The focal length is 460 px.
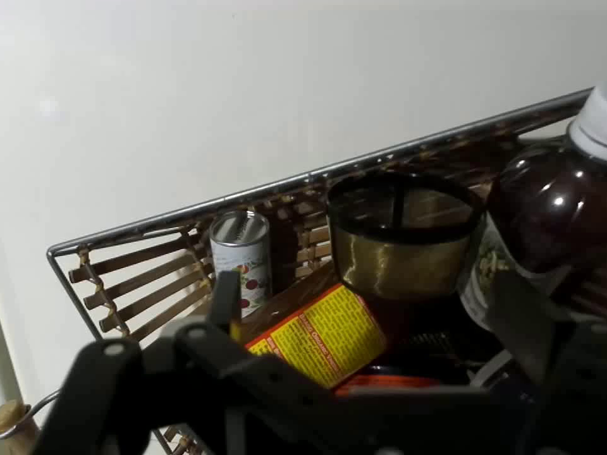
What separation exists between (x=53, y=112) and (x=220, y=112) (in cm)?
12.3

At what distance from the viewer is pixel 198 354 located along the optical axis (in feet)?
0.349

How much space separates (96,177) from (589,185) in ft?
0.997

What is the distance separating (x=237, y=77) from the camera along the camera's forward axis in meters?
0.295

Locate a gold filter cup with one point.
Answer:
[404,253]

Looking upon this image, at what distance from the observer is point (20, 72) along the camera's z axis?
0.312 meters

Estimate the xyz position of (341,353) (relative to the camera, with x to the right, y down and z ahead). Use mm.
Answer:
(23, 77, 282)

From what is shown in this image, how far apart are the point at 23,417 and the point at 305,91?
0.864 feet

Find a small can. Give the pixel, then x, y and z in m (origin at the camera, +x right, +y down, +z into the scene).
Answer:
(240, 260), at (-0.040, 0.020, 0.289)

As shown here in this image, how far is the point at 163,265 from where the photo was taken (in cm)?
32.6

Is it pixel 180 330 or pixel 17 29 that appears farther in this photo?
pixel 17 29

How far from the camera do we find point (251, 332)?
0.284 meters

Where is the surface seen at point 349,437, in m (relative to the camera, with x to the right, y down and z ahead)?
(0.007, 0.033, 0.074)

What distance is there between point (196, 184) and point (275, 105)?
0.264ft

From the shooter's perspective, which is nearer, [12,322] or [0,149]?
[0,149]

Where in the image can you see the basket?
[309, 182]

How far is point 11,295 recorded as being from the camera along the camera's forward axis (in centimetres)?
39.3

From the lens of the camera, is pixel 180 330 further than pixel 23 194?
No

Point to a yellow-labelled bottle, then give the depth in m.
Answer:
(325, 335), 0.279 m

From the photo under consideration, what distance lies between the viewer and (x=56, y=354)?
41.5cm

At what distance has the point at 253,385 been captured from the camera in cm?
8.9
